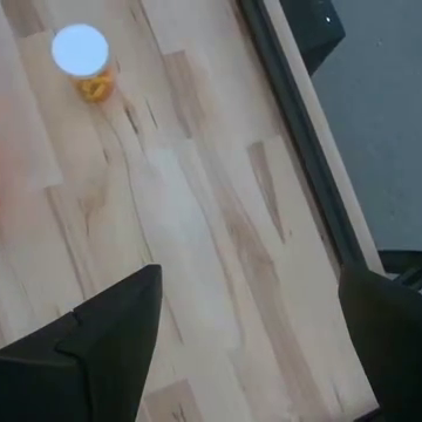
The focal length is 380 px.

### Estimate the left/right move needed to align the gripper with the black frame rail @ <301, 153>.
7.6 cm to the right

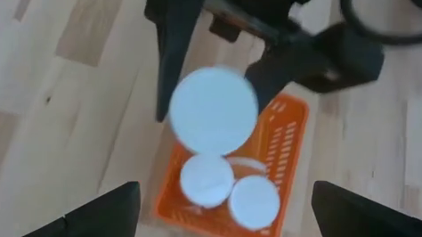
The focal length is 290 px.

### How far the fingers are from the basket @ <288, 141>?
19.8 cm

